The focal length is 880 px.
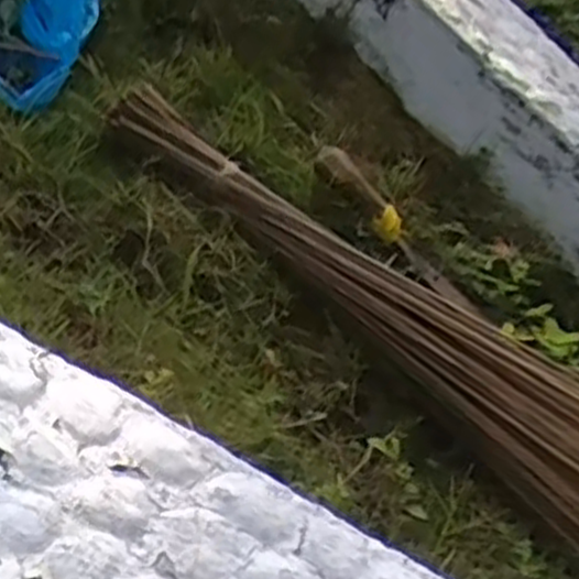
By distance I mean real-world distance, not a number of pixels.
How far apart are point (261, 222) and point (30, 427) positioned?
313 millimetres

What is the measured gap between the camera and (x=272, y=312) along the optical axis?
657 millimetres

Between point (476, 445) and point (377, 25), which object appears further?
point (377, 25)

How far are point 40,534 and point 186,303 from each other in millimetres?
271

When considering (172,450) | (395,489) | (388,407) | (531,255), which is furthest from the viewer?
(531,255)

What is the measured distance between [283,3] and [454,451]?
484 mm

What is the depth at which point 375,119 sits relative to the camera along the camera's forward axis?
2.927ft

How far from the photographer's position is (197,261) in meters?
0.631

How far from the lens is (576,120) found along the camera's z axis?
0.912 metres

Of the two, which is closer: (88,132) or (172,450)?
(172,450)

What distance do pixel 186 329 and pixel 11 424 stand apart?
0.716 ft

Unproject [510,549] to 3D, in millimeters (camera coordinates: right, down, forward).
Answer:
(158, 187, 631)

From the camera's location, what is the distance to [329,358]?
2.202 ft

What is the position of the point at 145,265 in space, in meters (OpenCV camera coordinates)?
(-0.100, -0.016, 0.612)

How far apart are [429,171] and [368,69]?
0.124 meters

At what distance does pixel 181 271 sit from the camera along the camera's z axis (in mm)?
619

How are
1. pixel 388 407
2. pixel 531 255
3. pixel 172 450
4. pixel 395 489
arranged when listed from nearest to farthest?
pixel 172 450, pixel 395 489, pixel 388 407, pixel 531 255

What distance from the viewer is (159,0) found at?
2.714ft

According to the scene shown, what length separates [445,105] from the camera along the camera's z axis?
36.11 inches

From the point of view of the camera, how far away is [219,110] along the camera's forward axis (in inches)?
30.37

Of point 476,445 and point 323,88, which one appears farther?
point 323,88

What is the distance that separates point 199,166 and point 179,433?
0.914 feet

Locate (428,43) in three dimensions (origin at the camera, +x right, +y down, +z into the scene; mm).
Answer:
(139, -246, 905)
